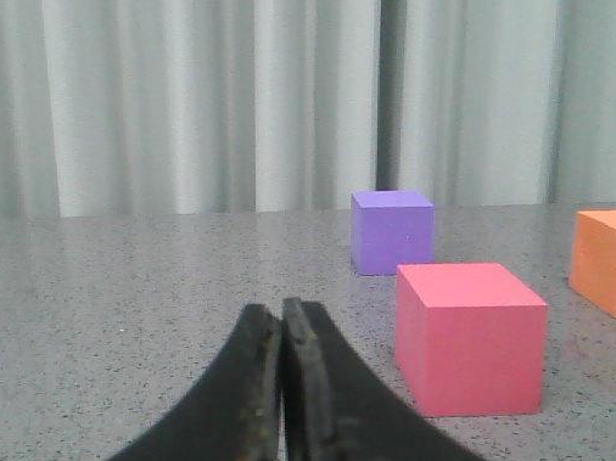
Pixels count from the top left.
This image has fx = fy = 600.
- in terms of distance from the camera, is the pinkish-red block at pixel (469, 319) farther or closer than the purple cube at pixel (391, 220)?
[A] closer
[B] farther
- A
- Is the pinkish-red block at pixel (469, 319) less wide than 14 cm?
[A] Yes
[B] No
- A
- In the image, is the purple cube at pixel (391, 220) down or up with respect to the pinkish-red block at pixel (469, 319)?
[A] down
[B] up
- B
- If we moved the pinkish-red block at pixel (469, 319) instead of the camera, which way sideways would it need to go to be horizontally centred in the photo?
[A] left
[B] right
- A
